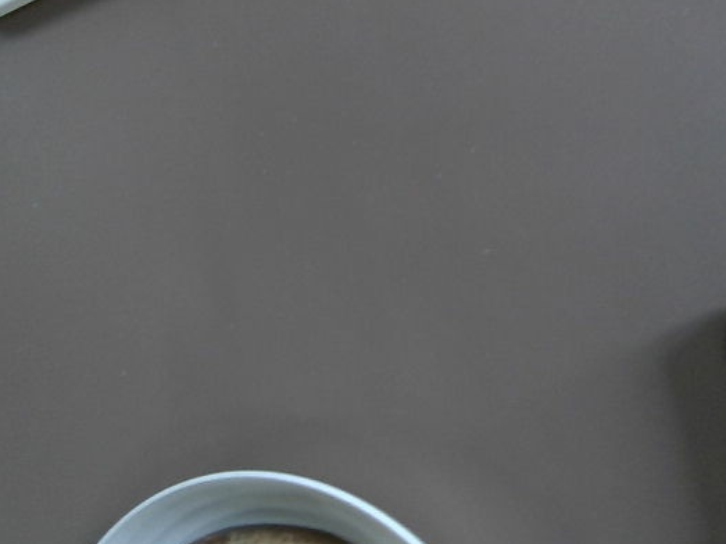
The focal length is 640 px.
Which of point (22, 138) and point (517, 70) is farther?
point (22, 138)

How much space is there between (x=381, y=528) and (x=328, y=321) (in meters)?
0.083

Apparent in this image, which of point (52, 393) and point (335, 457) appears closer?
point (335, 457)

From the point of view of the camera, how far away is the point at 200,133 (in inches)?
11.74

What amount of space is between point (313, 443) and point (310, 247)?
81 millimetres

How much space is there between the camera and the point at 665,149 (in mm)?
224

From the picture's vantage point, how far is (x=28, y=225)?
13.19 inches

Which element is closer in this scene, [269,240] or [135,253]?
[269,240]

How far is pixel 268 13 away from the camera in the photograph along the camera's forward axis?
0.289m

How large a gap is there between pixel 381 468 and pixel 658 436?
0.101 m

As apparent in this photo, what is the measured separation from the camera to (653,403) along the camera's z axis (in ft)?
0.722

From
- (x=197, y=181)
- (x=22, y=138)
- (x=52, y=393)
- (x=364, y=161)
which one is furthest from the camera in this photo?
(x=22, y=138)

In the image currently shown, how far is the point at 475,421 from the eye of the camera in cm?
24.2

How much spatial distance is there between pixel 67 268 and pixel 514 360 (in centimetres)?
22.4

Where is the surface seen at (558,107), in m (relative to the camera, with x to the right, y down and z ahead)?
(0.073, -0.061, 0.239)

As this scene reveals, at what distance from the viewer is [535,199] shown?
0.240 metres

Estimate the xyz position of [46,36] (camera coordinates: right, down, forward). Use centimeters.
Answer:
(-17.1, -12.7, 34.1)

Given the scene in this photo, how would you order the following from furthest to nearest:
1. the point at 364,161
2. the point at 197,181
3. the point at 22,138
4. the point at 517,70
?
the point at 22,138 → the point at 197,181 → the point at 364,161 → the point at 517,70

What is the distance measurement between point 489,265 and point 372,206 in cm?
5.4

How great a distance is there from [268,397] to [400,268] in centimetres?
8.0

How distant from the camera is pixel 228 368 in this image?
0.284 meters

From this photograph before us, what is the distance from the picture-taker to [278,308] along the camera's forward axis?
277mm

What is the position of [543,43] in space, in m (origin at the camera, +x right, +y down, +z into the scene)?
(0.068, -0.087, 0.243)
